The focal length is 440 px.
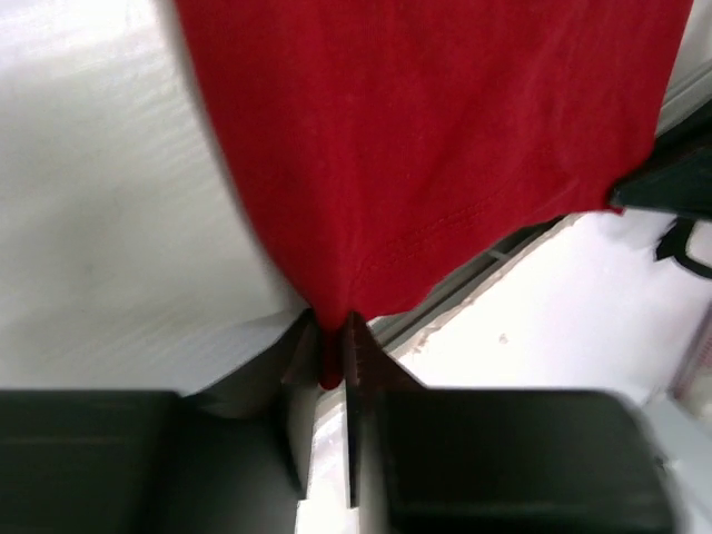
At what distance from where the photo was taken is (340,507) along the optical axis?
21.7cm

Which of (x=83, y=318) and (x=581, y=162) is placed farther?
(x=581, y=162)

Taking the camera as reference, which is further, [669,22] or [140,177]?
[669,22]

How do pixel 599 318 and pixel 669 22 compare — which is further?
pixel 599 318

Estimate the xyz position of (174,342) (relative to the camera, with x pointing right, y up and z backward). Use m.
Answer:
(-0.048, -0.020, -0.121)

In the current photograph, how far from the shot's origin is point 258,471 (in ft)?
0.190

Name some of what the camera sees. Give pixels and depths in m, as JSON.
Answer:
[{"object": "red t-shirt", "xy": [422, 144], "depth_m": 0.139}]

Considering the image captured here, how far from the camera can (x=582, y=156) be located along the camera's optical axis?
0.650ft

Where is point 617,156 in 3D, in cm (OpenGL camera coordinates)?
(13.3, 5.6, -21.2)

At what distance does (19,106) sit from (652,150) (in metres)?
0.261

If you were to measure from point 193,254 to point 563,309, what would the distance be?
0.814 feet

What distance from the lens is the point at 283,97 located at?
104 millimetres

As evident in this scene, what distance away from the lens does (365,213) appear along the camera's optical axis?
13.7 cm

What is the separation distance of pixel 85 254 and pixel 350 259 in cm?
7.3

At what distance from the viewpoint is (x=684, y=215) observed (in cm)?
22.2

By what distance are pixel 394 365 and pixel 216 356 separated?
0.206ft

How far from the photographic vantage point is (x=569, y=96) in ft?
0.577

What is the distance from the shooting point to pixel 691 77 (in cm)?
23.8
